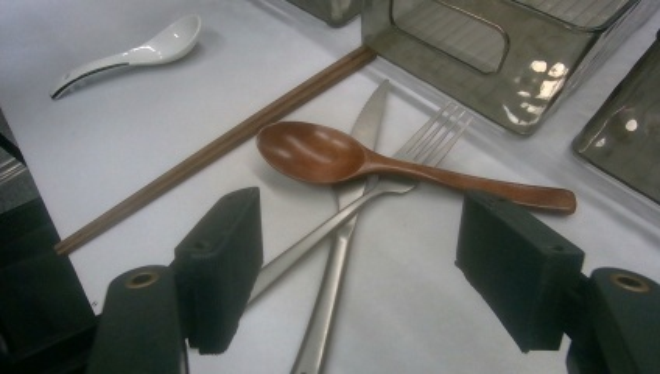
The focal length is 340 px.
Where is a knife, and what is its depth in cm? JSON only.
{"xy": [360, 131], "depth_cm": 22.6}
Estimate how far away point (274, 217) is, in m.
0.199
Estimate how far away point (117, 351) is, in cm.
4.9
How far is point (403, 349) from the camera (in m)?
0.157
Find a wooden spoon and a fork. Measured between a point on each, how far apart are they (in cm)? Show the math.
Wooden spoon: at (310, 151), depth ≈ 19.9 cm
Fork: at (430, 144), depth ≈ 21.7 cm
Gap in the image plane ≈ 7.6 cm
Depth gap = 21.7 - 19.9 = 1.8 cm
Straight-line distance = √(gap in the image plane² + depth gap²) = √(7.6² + 1.8²) = 7.8 cm
